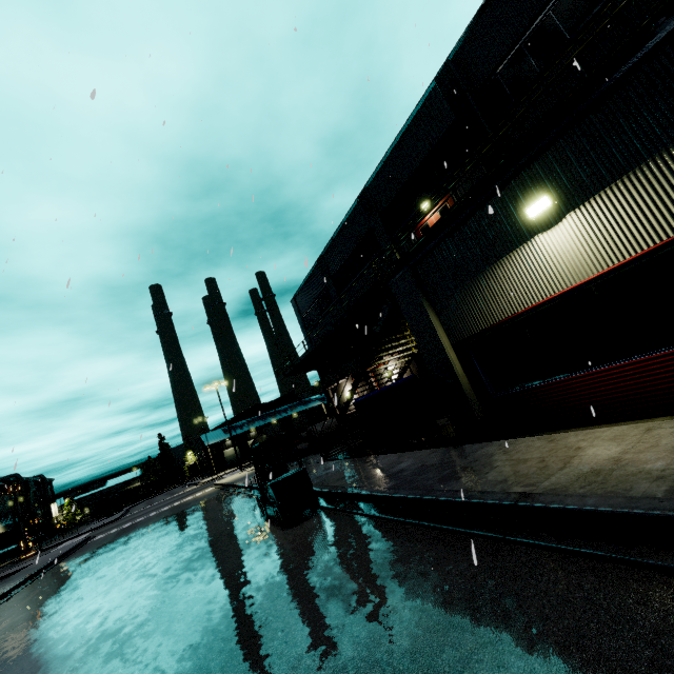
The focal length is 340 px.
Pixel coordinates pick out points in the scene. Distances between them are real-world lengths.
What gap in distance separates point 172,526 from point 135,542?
5.61ft

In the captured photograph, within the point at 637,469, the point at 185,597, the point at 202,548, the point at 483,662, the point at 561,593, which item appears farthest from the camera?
the point at 202,548

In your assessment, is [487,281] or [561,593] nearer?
[561,593]

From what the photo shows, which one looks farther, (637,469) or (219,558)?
(219,558)

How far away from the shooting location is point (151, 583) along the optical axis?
27.6 ft

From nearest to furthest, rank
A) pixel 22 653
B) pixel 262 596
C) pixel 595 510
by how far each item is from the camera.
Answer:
pixel 595 510 → pixel 262 596 → pixel 22 653

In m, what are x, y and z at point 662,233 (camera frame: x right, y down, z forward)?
(4.93, -1.57, 5.10)

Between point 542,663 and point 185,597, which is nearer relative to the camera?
point 542,663

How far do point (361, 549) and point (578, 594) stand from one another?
3.37 metres

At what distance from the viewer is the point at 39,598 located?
12.3 m

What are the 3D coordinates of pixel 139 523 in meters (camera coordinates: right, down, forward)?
(-15.72, 14.88, 26.83)

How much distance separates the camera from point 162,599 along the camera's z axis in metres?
6.91

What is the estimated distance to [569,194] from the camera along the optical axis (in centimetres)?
600

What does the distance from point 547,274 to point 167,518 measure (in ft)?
83.8

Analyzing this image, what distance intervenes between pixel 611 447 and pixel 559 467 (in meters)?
0.80

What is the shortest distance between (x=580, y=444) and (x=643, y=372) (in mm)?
1680

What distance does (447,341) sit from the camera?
29.6 ft

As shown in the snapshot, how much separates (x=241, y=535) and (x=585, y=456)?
886 centimetres

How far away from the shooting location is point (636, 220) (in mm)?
5316

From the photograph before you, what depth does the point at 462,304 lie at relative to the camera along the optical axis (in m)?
8.43

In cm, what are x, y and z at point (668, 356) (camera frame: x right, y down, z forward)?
(526, 31, 536)

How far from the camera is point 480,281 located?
787 centimetres

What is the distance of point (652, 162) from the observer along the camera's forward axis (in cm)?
502
